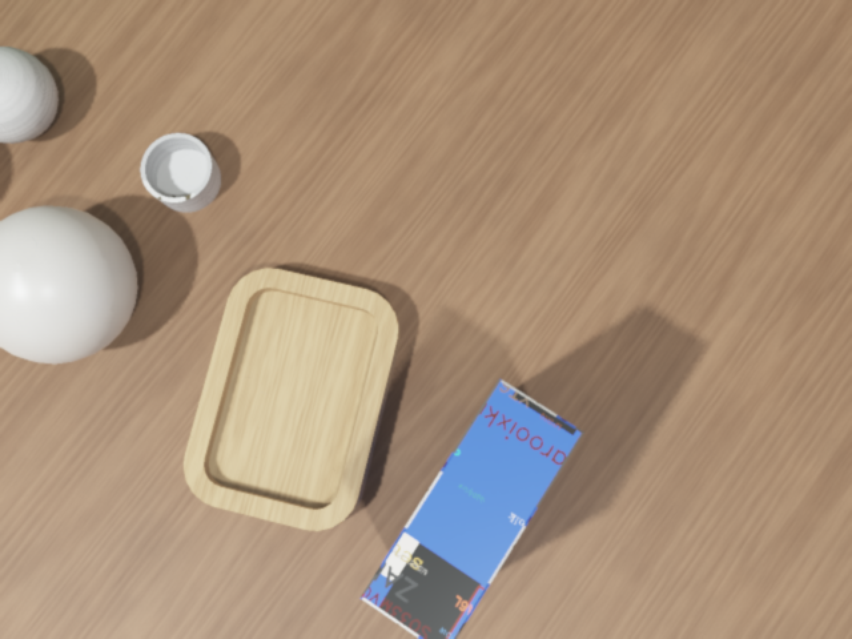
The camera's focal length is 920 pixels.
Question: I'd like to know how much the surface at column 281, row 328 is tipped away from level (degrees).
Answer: around 0 deg

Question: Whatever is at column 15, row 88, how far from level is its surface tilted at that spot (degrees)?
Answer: around 38 deg

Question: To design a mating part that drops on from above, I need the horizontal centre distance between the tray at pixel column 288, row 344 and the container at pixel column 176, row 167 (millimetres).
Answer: around 116 millimetres

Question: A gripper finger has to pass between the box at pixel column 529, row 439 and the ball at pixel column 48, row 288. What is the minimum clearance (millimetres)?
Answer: around 148 millimetres

